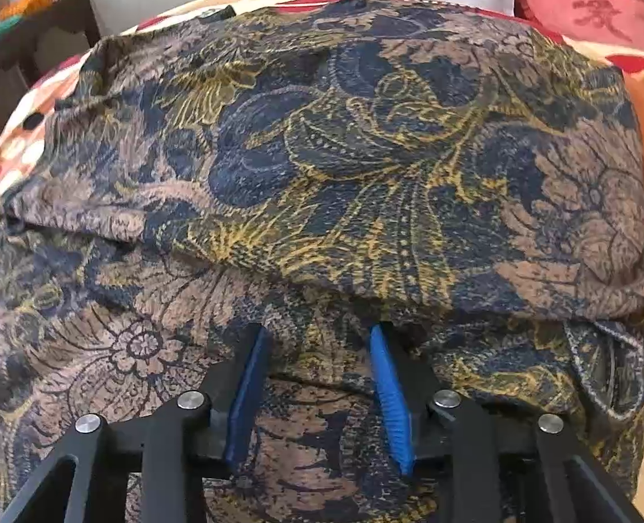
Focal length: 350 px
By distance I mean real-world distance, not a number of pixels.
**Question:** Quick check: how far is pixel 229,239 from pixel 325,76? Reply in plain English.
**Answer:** Close to 3.9 in.

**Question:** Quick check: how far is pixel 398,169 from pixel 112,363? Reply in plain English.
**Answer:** Close to 5.4 in.

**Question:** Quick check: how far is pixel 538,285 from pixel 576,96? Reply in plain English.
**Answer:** Close to 5.2 in.

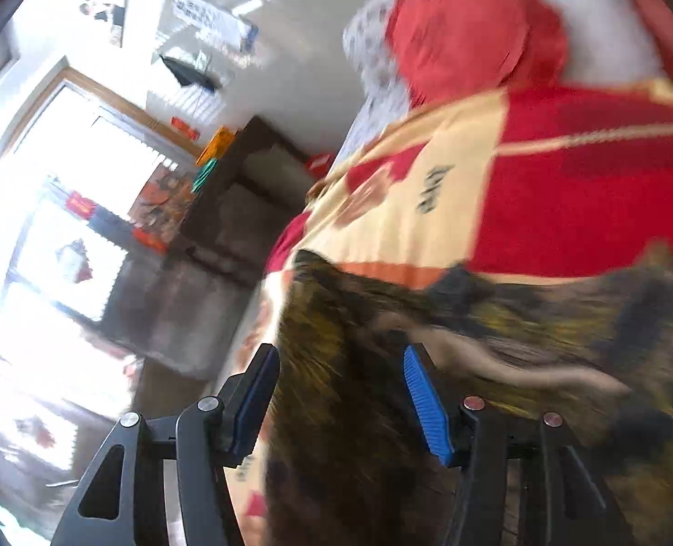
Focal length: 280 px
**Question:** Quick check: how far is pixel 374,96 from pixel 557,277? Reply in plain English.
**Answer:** Close to 32.1 in.

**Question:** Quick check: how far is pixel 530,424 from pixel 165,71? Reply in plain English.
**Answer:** Close to 82.5 in.

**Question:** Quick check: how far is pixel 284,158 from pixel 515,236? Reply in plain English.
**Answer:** Close to 66.5 in.

